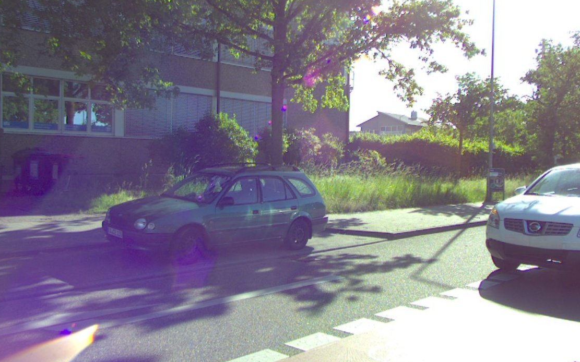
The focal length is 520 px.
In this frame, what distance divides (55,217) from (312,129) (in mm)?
21018

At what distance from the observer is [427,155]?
28898 mm

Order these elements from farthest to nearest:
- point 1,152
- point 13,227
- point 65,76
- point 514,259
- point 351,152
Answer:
point 351,152
point 65,76
point 1,152
point 13,227
point 514,259

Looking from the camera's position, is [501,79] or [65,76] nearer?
[65,76]

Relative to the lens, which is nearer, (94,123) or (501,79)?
(94,123)

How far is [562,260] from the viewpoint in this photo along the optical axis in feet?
23.3

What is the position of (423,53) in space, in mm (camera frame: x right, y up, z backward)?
(4868, 4542, -19856)

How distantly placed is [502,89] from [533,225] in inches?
758

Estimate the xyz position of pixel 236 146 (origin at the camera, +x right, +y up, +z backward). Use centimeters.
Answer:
(-188, 114, -1784)

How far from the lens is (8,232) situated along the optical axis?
342 inches

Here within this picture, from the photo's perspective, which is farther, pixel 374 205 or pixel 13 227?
pixel 374 205

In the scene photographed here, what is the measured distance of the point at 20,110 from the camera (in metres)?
24.2

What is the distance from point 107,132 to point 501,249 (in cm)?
1711

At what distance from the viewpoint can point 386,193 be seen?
17756mm

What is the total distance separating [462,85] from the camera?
85.6 ft

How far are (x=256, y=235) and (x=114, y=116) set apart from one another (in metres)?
14.6

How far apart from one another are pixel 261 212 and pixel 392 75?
488 inches

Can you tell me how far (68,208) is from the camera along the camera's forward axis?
11798 millimetres

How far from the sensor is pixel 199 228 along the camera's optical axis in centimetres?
779

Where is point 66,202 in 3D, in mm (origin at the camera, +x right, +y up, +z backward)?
(-5578, -518, -12399)

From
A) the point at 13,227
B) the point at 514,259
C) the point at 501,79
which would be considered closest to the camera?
the point at 514,259

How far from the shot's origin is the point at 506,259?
8.23m

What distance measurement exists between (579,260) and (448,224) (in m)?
6.16
